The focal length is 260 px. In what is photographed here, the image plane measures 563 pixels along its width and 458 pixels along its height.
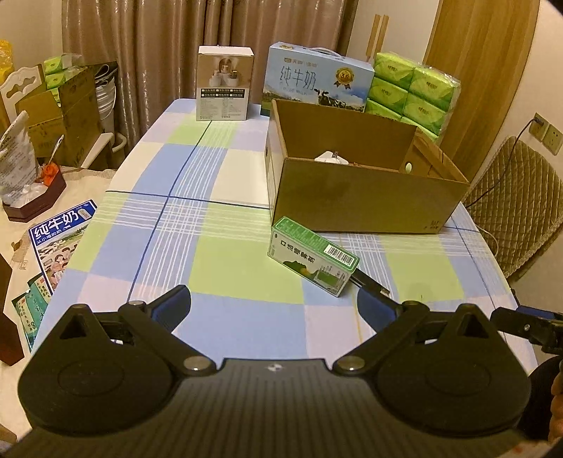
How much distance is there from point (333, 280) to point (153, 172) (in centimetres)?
37.6

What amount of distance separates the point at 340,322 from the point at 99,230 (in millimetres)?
377

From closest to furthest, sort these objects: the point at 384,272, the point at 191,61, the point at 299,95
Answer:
1. the point at 384,272
2. the point at 299,95
3. the point at 191,61

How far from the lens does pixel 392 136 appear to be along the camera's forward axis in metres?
0.52

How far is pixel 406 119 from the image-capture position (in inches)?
26.57

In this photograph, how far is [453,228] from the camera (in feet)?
1.56

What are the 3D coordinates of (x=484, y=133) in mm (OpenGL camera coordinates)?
(865, 378, -781)

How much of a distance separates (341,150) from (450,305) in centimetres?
38.2

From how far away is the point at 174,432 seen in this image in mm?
36

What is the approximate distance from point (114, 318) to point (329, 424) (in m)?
0.08

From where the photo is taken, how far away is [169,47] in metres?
1.21

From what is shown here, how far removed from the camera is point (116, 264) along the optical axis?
313 mm

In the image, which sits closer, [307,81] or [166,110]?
[307,81]

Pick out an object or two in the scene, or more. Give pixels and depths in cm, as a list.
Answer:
- small white product box (224, 85): 56.4 cm
- blue milk carton case (317, 76): 58.4 cm

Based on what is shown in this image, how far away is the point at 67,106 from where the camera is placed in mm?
746

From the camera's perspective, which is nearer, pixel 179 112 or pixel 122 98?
pixel 179 112

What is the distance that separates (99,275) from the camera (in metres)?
0.29

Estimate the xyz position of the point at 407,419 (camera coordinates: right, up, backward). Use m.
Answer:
(0.027, -0.040, -0.038)
